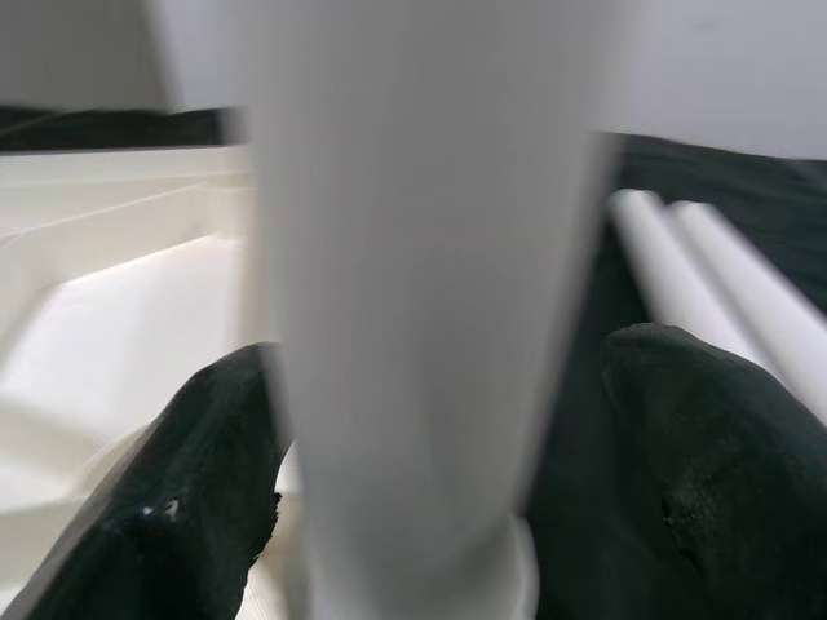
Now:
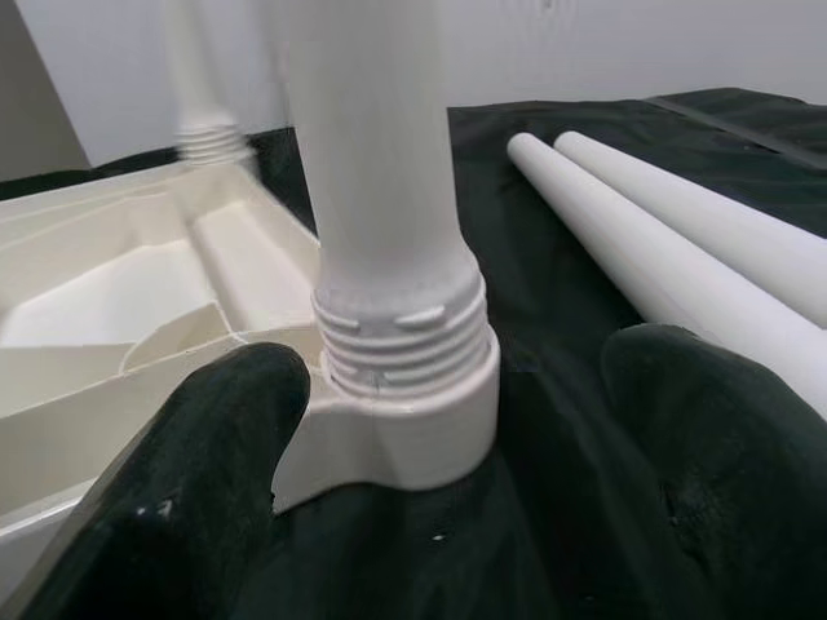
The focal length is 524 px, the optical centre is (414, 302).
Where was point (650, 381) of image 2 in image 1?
on the gripper
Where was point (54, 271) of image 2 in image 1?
[108, 253]
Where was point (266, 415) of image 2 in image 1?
on the gripper
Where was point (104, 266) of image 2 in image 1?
[161, 254]
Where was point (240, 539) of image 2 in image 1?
on the gripper
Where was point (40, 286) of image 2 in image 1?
[90, 267]
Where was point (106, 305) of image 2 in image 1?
[147, 311]
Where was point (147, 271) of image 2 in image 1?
[201, 275]
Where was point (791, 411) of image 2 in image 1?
on the gripper
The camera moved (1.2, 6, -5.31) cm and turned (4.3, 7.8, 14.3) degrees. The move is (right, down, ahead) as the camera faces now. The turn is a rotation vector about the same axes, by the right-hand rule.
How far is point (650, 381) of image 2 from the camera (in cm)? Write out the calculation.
Match in image 1: it moves with the camera, so can't triangulate
Depth ≈ 8.4 cm
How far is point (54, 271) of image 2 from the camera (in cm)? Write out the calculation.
Match in image 1: (108, 253)
Lens distortion: small
With the camera's turn undone = (108, 253) rotated by (-4.3, -7.8, -14.3) degrees = (6, 383)
Shift in y = 383 - 271 = 112 px
Pixels from centre = 383 - 302 = 81 px
Depth = (focal length × move down - pixels from centre × move ahead) / shift = (524 × 6 - 81 × (-5.31)) / 112 = (3144 - (-430.11)) / 112 = 3574.11 / 112 = 31.9 cm
